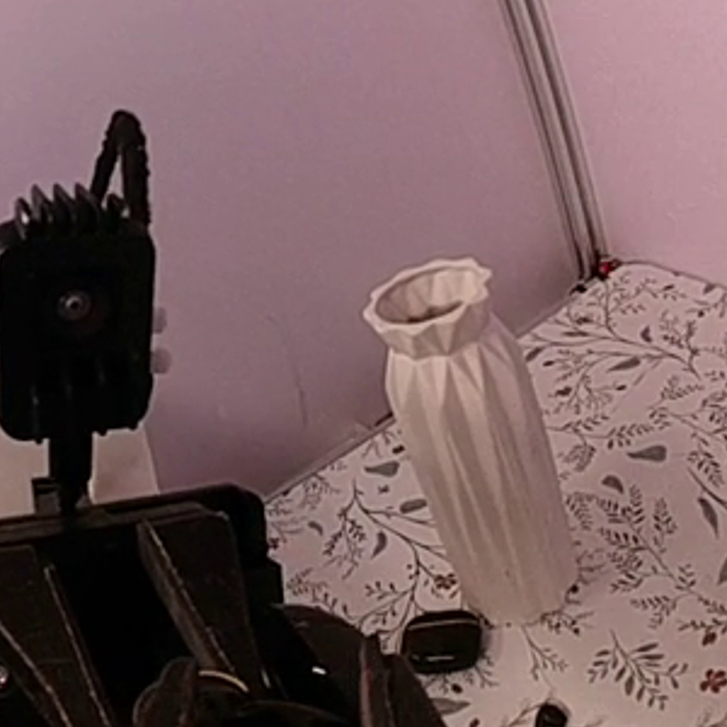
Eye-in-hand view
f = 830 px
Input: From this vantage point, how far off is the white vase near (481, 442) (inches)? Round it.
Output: 17 inches
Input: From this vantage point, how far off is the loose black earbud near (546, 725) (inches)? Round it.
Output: 16 inches
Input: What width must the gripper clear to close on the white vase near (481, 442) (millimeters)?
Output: 76 millimeters
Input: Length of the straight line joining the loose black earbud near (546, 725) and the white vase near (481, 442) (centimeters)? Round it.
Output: 18 centimeters
